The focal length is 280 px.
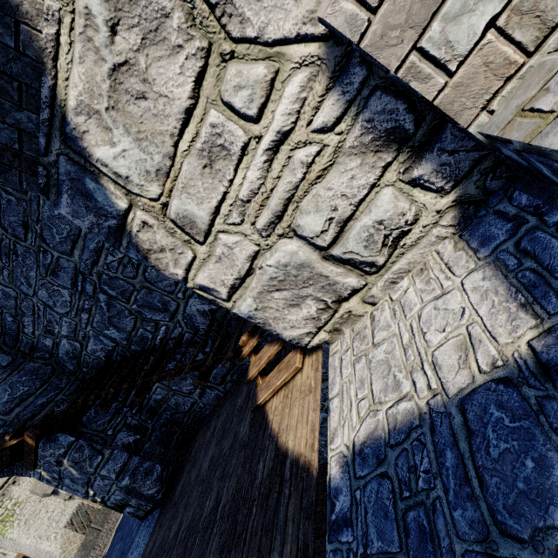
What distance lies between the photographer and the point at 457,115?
1478 mm

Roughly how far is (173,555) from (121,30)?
5.59 meters

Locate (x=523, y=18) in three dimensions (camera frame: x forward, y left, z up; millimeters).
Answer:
(1252, -1097, 1168)

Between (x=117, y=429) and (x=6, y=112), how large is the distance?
22.2 ft

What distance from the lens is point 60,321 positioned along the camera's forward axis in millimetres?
5832

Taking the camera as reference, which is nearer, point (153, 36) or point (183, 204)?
point (153, 36)

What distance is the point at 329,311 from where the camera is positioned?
2.55 m

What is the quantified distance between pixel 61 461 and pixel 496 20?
8600 millimetres

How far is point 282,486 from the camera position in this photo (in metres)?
2.26

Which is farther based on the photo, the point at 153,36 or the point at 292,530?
the point at 292,530

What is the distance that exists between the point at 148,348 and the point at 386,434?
5431mm

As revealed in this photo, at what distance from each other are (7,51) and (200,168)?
136 cm

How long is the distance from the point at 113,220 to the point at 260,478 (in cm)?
273

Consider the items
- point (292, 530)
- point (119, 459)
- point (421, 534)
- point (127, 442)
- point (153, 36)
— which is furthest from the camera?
point (127, 442)

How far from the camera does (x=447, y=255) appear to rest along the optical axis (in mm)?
1924

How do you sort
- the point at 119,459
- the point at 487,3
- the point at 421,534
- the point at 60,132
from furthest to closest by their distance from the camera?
the point at 119,459 → the point at 60,132 → the point at 487,3 → the point at 421,534

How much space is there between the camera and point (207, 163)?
2.00m

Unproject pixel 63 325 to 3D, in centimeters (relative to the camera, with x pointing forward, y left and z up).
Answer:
(589, 456, -99)

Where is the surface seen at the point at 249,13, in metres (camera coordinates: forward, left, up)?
(1.53, 0.16, 1.46)

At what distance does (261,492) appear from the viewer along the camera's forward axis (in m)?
2.51

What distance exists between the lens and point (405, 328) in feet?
6.33

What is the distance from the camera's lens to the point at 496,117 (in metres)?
1.41

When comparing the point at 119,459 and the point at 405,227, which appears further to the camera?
the point at 119,459
